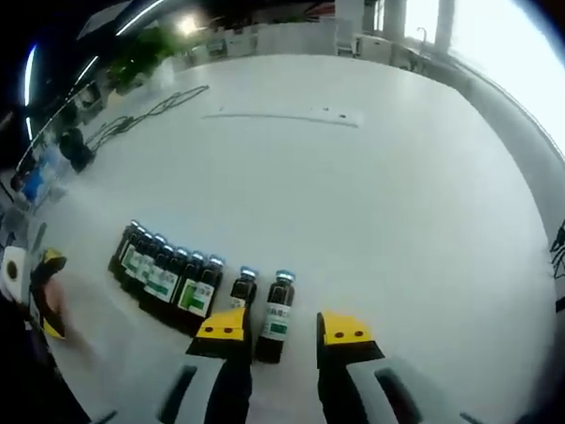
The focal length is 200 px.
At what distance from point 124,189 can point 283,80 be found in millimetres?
414

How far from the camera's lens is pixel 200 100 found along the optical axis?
402mm

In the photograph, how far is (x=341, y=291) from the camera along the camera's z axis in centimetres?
13.9

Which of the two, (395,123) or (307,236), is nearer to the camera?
(307,236)

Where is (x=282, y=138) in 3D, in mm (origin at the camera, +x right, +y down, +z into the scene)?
(-1, -100, 258)

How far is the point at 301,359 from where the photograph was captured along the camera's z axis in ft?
0.368

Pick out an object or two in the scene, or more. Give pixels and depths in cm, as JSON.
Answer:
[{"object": "long pale strip", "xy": [289, 116], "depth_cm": 29.4}, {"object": "white table", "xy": [372, 192], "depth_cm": 19.0}]

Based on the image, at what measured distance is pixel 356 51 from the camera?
5.987ft

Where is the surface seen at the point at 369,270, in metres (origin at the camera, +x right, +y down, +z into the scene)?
(0.071, 0.047, 0.145)

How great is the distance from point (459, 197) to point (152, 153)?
476 millimetres

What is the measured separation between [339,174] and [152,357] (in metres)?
0.267

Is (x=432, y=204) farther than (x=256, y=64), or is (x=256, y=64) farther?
(x=256, y=64)

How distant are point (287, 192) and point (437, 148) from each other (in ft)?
0.803

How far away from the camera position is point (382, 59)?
5.680 ft

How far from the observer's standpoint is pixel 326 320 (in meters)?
0.087

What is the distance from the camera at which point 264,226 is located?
0.180 metres

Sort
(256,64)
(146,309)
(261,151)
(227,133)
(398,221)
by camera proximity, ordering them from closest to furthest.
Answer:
1. (146,309)
2. (398,221)
3. (261,151)
4. (227,133)
5. (256,64)

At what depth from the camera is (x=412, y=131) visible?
251 millimetres
